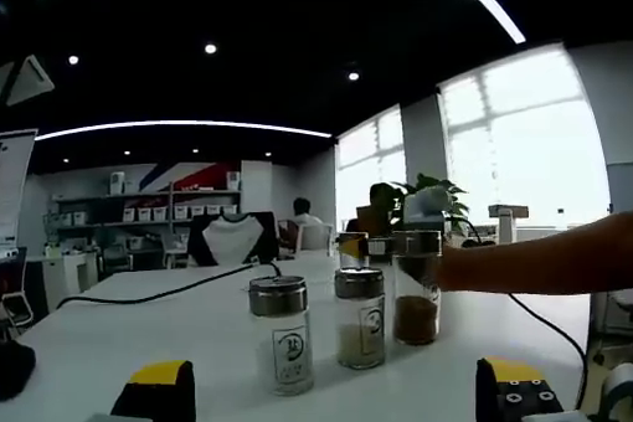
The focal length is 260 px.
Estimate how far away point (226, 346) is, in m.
0.260
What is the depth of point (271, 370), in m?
0.175
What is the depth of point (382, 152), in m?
3.496
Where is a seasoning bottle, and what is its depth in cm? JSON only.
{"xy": [358, 284], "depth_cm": 21.6}
